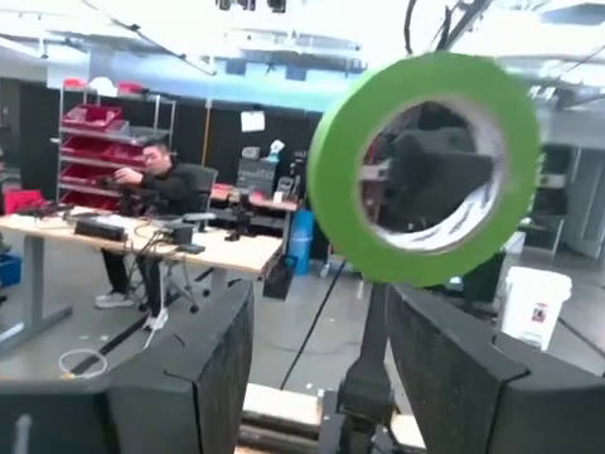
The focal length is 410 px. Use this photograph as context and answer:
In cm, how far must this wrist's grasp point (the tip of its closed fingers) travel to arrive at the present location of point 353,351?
302.1

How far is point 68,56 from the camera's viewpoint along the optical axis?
4765 mm

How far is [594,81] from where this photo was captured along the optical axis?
441.4 centimetres

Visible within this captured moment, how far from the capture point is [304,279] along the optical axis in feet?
14.491

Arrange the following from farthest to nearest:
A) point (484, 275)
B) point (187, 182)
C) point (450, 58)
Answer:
point (484, 275)
point (187, 182)
point (450, 58)

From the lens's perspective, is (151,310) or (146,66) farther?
(146,66)

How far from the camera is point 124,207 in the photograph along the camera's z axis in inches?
102.87

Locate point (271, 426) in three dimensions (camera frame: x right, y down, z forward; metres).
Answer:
(-0.055, 0.354, 0.713)

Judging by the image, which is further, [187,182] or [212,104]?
[212,104]

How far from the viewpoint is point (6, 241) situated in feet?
11.509

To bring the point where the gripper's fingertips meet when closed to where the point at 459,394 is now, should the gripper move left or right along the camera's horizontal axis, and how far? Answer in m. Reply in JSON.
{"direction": "right", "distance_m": 0.022}

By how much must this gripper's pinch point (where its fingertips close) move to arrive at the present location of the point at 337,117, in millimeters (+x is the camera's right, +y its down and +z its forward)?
(10, -71, 80)

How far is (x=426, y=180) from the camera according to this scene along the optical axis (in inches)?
10.84

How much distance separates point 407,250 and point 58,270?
4.073 m

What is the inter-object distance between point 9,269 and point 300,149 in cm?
317.8

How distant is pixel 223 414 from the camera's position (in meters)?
0.074

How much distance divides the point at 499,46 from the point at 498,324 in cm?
277.3

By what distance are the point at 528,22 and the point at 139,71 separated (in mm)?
4215

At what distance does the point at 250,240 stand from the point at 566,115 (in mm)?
3949

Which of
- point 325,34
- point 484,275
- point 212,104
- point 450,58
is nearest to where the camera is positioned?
point 450,58

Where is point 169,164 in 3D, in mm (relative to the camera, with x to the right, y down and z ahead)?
(-1011, -472, 3057)

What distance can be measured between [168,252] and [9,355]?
1228 mm

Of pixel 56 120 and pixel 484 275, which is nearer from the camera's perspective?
pixel 484 275

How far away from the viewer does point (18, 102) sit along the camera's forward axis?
15.314ft

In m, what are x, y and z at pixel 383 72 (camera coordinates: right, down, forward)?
(0.037, -0.070, 0.187)

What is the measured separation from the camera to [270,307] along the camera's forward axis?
11.668 feet

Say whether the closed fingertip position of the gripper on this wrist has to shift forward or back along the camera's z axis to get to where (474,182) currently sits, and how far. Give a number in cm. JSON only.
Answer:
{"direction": "forward", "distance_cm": 13.0}
